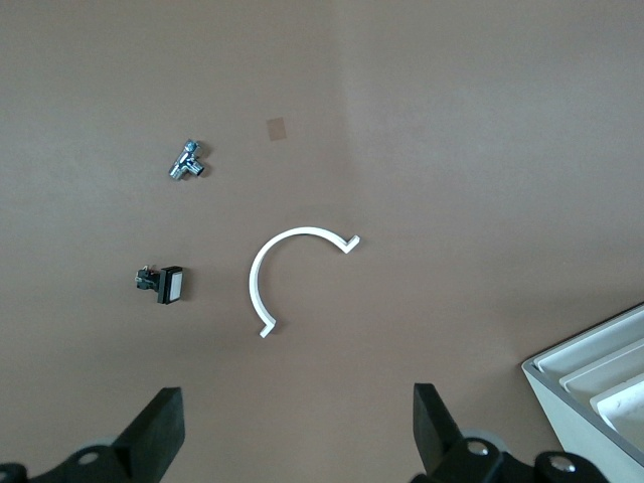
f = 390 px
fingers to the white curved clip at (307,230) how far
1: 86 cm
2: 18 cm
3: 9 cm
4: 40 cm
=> 4
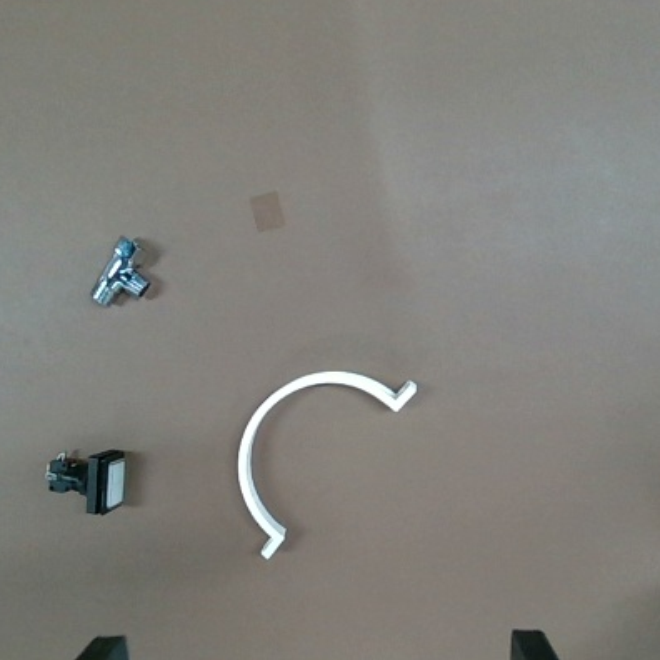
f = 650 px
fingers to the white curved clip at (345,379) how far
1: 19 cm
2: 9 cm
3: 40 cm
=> 3
